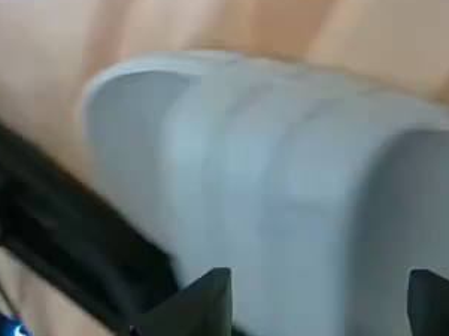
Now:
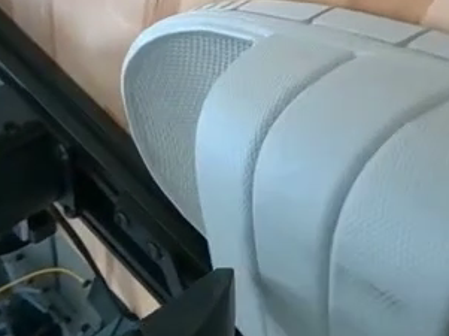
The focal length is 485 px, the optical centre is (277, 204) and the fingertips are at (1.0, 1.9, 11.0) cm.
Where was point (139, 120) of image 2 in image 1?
[99, 143]
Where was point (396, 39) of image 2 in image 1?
[291, 73]
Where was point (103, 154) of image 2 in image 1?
[39, 182]
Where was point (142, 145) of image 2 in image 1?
[98, 166]
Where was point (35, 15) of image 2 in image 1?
out of view
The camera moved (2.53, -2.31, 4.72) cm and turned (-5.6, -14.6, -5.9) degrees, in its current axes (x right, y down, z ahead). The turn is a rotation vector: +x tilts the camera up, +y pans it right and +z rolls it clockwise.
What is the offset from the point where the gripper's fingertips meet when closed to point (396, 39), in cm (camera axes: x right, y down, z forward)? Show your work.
In image 1: (291, 73)
Lens distortion: small
Corrected for the turn = (291, 73) rotated by (5.6, 14.6, 5.9) degrees = (438, 22)
Disparity in x = 438 − 396 = 42 px
Pixels from centre = 438 − 277 = 161 px
Depth = (focal length × move right − pixels from centre × move ahead) ÷ disparity = (485 × 2.53 − 161 × 4.72) ÷ 42 = (1227.05 − 759.92) ÷ 42 = 467.13 ÷ 42 = 11.1 cm
Right of the camera = (x − centre x) × depth ÷ focal length = (396 − 277) × 11.1 ÷ 485 = 2.7 cm
Down from the camera = (y − centre y) × depth ÷ focal length = (39 − 204) × 11.1 ÷ 485 = -3.8 cm
From the fingertips = (right, down, depth) − fingertips = (2.7, -3.8, 11.1) − (1.0, 1.9, 11.0) = (1.7, -5.7, 0.1) cm
Between the fingers? no
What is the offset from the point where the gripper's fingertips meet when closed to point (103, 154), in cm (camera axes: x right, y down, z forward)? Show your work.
In image 1: (39, 182)
Lens distortion: small
Corrected for the turn = (39, 182) rotated by (5.6, 14.6, 5.9) degrees = (182, 121)
Disparity in x = 182 − 103 = 79 px
Pixels from centre = 182 − 277 = -95 px
Depth = (focal length × move right − pixels from centre × move ahead) ÷ disparity = (485 × 2.53 − (-95) × 4.72) ÷ 79 = (1227.05 − (-448.4)) ÷ 79 = 1675.45 ÷ 79 = 21.2 cm
Right of the camera = (x − centre x) × depth ÷ focal length = (103 − 277) × 21.2 ÷ 485 = -7.6 cm
Down from the camera = (y − centre y) × depth ÷ focal length = (154 − 204) × 21.2 ÷ 485 = -2.2 cm
From the fingertips = (right, down, depth) − fingertips = (-7.6, -2.2, 21.2) − (1.0, 1.9, 11.0) = (-8.6, -4.1, 10.2) cm
Between the fingers? no
